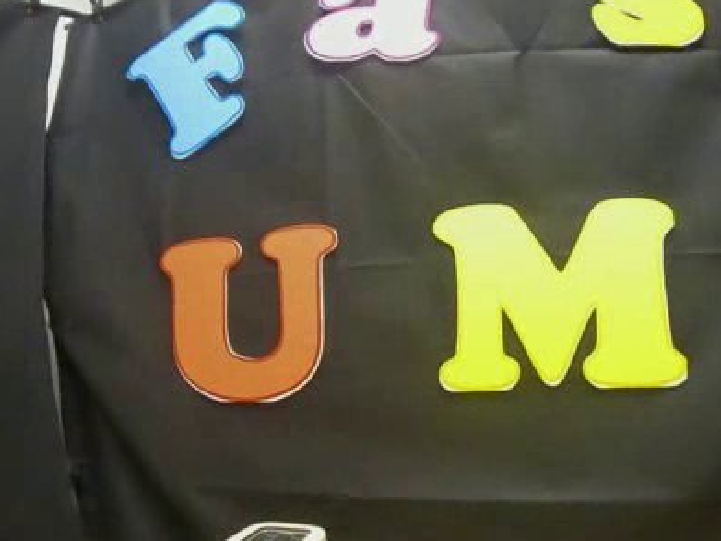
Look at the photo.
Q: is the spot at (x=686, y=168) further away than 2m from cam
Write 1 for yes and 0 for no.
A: 0
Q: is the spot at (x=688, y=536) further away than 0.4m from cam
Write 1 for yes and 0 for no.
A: 1
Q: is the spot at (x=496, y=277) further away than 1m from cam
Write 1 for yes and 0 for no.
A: 0
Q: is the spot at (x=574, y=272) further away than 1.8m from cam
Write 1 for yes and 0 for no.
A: 0
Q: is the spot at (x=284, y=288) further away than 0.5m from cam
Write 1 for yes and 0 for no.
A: 1
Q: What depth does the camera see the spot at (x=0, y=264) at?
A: 0.978m
